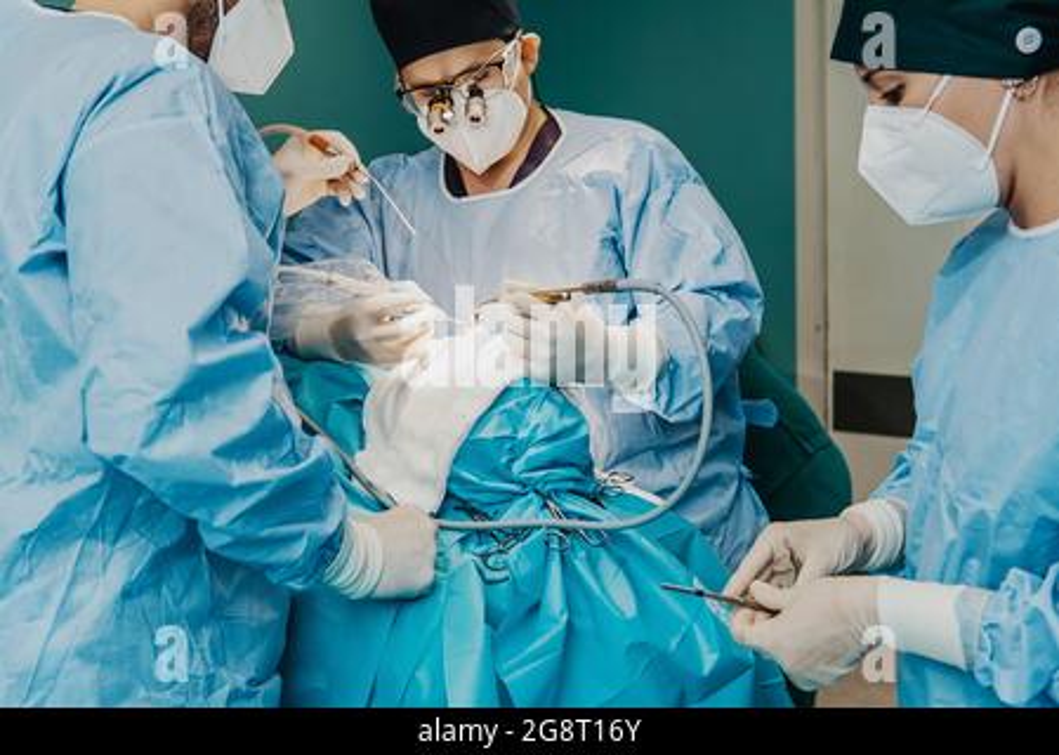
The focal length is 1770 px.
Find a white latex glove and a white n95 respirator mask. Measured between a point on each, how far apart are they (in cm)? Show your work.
White latex glove: pixel (824, 548), depth ≈ 176.0 cm
White n95 respirator mask: pixel (930, 163), depth ≈ 163.8 cm
Difference in the image plane ≈ 37.6 cm
Depth difference = 176.0 - 163.8 = 12.2 cm
Distance = sqrt(difference in the image plane^2 + depth difference^2) = sqrt(37.6^2 + 12.2^2) = 39.5 cm
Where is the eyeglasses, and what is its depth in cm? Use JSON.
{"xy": [465, 81], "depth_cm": 196.4}
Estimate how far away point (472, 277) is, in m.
1.986
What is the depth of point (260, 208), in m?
1.619
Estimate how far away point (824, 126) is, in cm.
213.2
